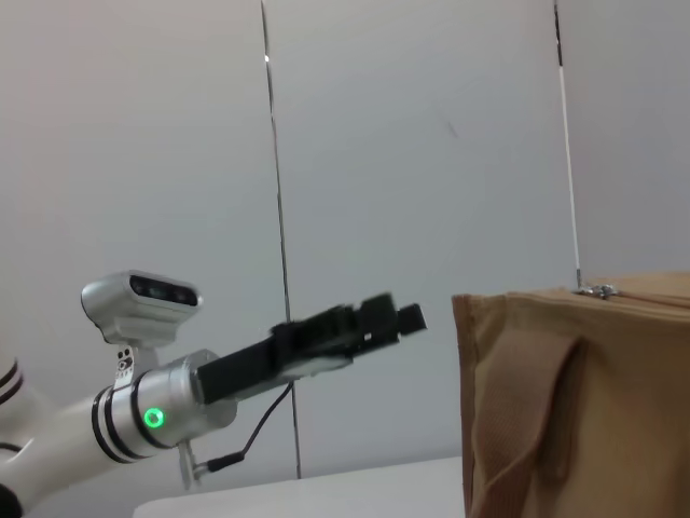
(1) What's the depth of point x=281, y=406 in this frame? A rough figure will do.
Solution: 0.80 m.
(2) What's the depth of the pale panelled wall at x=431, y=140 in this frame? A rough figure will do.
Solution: 0.85 m.
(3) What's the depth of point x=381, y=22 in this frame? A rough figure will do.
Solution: 0.84 m.
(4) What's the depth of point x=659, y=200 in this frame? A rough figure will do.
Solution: 0.76 m.
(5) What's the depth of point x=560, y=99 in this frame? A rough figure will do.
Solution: 0.89 m.
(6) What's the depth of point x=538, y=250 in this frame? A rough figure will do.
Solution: 0.87 m.
